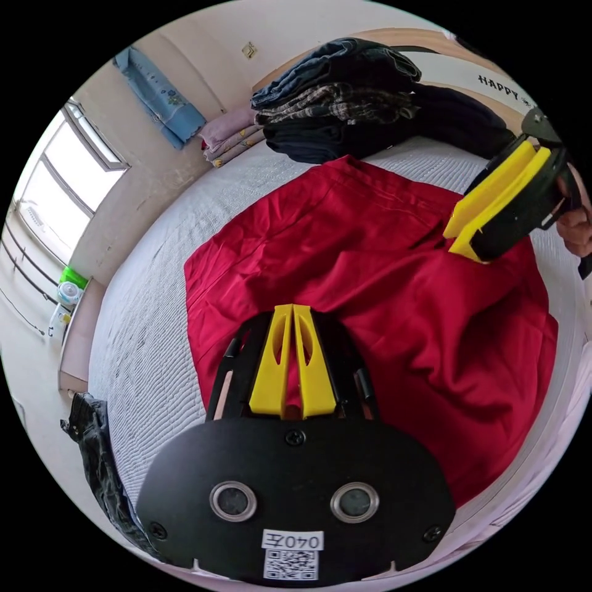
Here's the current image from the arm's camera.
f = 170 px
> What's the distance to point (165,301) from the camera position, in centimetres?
approx. 39.4 cm
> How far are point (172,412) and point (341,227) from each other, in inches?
approx. 15.9 in
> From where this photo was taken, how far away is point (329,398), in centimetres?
approx. 6.5 cm
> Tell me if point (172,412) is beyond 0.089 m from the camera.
yep
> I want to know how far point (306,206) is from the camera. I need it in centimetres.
approx. 27.6 cm
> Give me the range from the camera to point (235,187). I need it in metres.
approx. 0.606 m
